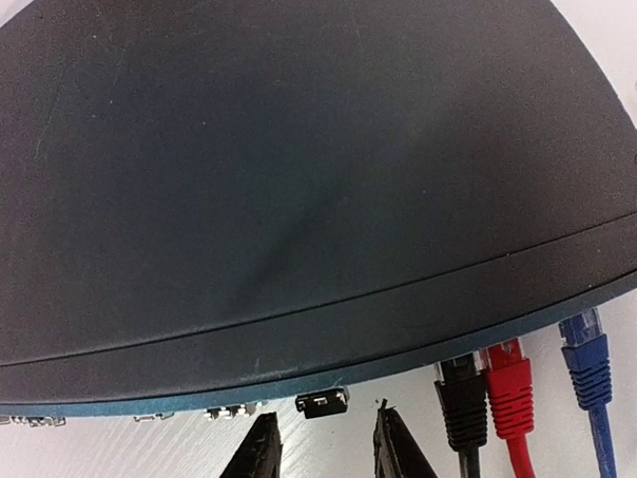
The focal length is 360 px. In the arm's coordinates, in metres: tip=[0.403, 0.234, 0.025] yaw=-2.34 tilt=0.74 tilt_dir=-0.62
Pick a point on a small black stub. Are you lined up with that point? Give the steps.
Small black stub: pixel (322, 402)
Going straight down, the gripper lands at: (336, 410)
Offset right in the picture ≈ -0.001 m
Offset up in the picture ≈ 0.009 m
Picture right, in the arm's axes = (cos(yaw), sin(yaw)) = (cos(-2.34), sin(-2.34)) = (-0.696, -0.718)
Picture up, in the arm's axes = (-sin(yaw), cos(yaw)) = (0.718, -0.696)
Move = offset right × picture right + offset up × picture up = -0.001 × (-0.696, -0.718) + 0.009 × (0.718, -0.696) = (0.007, -0.006) m
New position = tip + move = (0.403, 0.234) + (0.007, -0.006) = (0.410, 0.228) m
Length of the move = √(0.007² + (-0.006)²) = 0.009 m
Lined up (within 0.02 m)? 0.009 < 0.02, so yes
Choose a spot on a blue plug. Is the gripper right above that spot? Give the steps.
Blue plug: pixel (586, 356)
Going straight down, the gripper lands at: (336, 410)
Offset right in the picture ≈ 0.078 m
Offset up in the picture ≈ 0.016 m
Picture right, in the arm's axes = (cos(yaw), sin(yaw)) = (cos(-2.34), sin(-2.34)) = (-0.696, -0.718)
Picture up, in the arm's axes = (-sin(yaw), cos(yaw)) = (0.718, -0.696)
Move = offset right × picture right + offset up × picture up = 0.078 × (-0.696, -0.718) + 0.016 × (0.718, -0.696) = (-0.043, -0.067) m
New position = tip + move = (0.403, 0.234) + (-0.043, -0.067) = (0.360, 0.167) m
Length of the move = √((-0.043)² + (-0.067)²) = 0.080 m
Lined up (within 0.02 m)? 0.080 ≥ 0.02, so no
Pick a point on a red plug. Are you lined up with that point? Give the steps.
Red plug: pixel (513, 383)
Going straight down, the gripper lands at: (336, 410)
Offset right in the picture ≈ 0.053 m
Offset up in the picture ≈ 0.011 m
Picture right, in the arm's axes = (cos(yaw), sin(yaw)) = (cos(-2.34), sin(-2.34)) = (-0.696, -0.718)
Picture up, in the arm's axes = (-sin(yaw), cos(yaw)) = (0.718, -0.696)
Move = offset right × picture right + offset up × picture up = 0.053 × (-0.696, -0.718) + 0.011 × (0.718, -0.696) = (-0.029, -0.046) m
New position = tip + move = (0.403, 0.234) + (-0.029, -0.046) = (0.374, 0.188) m
Length of the move = √((-0.029)² + (-0.046)²) = 0.054 m
Lined up (within 0.02 m)? 0.054 ≥ 0.02, so no
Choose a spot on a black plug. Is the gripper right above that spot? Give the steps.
Black plug: pixel (462, 397)
Going straight down, the gripper lands at: (336, 410)
Offset right in the picture ≈ 0.038 m
Offset up in the picture ≈ 0.008 m
Picture right, in the arm's axes = (cos(yaw), sin(yaw)) = (cos(-2.34), sin(-2.34)) = (-0.696, -0.718)
Picture up, in the arm's axes = (-sin(yaw), cos(yaw)) = (0.718, -0.696)
Move = offset right × picture right + offset up × picture up = 0.038 × (-0.696, -0.718) + 0.008 × (0.718, -0.696) = (-0.021, -0.033) m
New position = tip + move = (0.403, 0.234) + (-0.021, -0.033) = (0.382, 0.201) m
Length of the move = √((-0.021)² + (-0.033)²) = 0.039 m
Lined up (within 0.02 m)? 0.039 ≥ 0.02, so no
